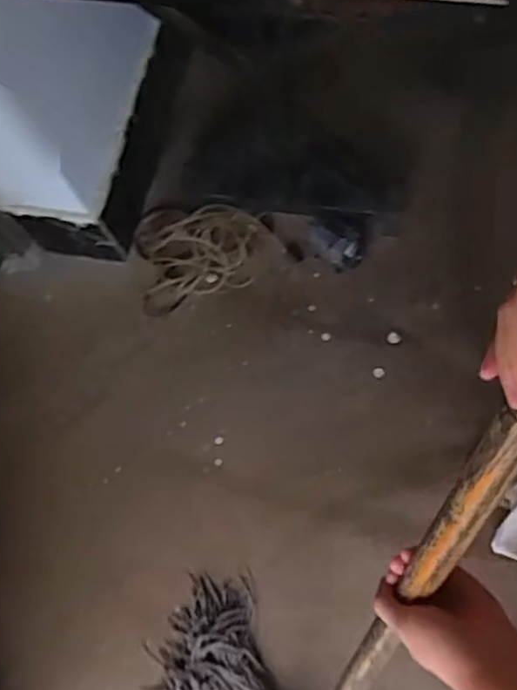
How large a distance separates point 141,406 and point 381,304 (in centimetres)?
53.8

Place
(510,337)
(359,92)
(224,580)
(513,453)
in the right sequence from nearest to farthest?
(510,337) < (513,453) < (224,580) < (359,92)

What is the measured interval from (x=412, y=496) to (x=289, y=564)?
25.9 centimetres

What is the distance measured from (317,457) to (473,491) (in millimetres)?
947

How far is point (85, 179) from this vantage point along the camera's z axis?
1349 mm

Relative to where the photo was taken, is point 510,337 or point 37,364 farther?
point 37,364

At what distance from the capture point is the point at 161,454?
1.391 m

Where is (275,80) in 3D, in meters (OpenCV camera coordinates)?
(0.040, -0.532, 1.365)

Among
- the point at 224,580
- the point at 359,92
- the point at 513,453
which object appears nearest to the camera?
the point at 513,453

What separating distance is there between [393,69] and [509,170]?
1.554 feet

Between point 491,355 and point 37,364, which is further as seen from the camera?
point 37,364

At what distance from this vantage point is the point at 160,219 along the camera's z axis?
153.7cm

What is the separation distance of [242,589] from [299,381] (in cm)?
40.8

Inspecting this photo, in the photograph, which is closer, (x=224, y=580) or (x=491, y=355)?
(x=491, y=355)

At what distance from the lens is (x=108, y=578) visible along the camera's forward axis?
1.356 m

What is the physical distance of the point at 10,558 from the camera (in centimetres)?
139.0

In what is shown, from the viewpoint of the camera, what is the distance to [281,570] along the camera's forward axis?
4.200 feet

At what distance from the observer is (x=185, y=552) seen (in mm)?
1332

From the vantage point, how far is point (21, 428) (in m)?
1.486

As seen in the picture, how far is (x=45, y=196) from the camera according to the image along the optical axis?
1.346 metres

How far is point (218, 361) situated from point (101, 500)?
0.348 meters

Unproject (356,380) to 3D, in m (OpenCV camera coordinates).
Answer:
(0.206, 0.070, 1.398)

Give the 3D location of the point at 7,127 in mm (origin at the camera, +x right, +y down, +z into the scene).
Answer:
(-410, -365, 1193)
